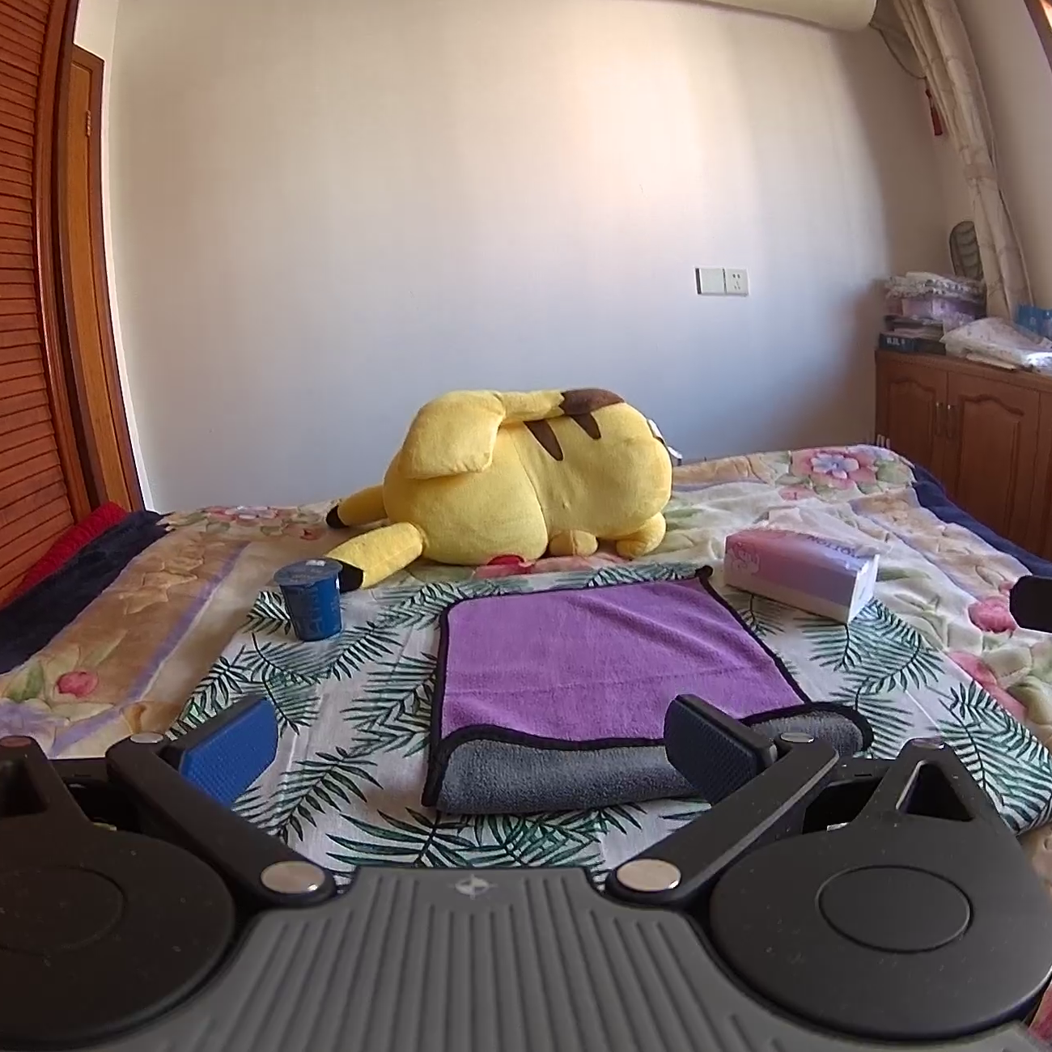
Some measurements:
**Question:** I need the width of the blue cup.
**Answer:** 5.5 centimeters

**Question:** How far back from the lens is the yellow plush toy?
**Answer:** 74.1 centimeters

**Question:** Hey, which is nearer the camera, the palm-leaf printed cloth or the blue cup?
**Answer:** the palm-leaf printed cloth

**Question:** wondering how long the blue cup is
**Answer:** 7.9 centimeters

